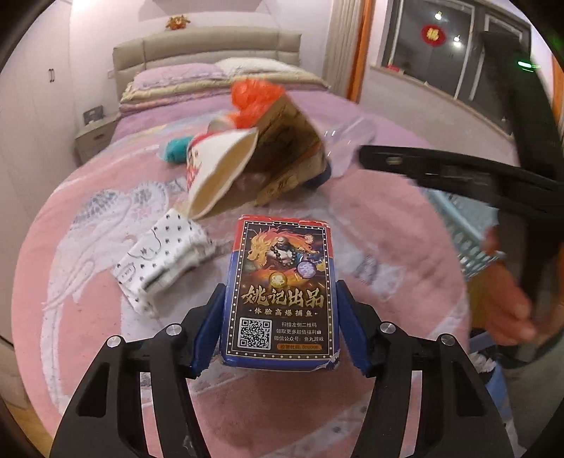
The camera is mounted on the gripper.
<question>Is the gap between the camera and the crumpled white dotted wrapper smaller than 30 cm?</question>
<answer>yes</answer>
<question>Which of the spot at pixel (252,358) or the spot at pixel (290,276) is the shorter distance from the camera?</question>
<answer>the spot at pixel (252,358)</answer>
